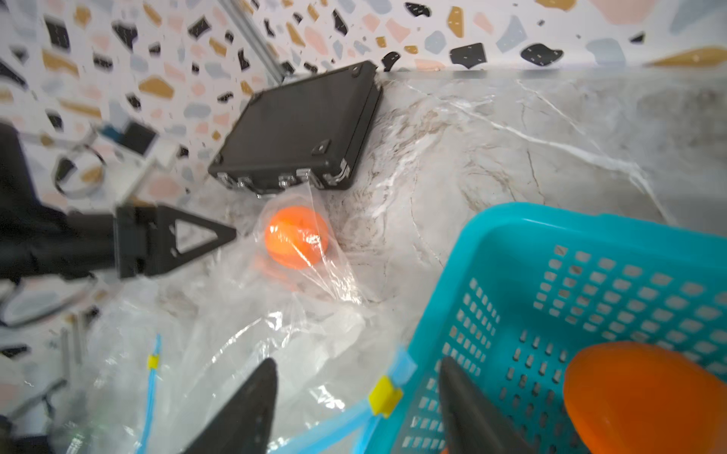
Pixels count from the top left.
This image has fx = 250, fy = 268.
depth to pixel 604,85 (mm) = 289
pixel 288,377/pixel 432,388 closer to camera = pixel 432,388
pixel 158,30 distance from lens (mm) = 536
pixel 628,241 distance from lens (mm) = 131
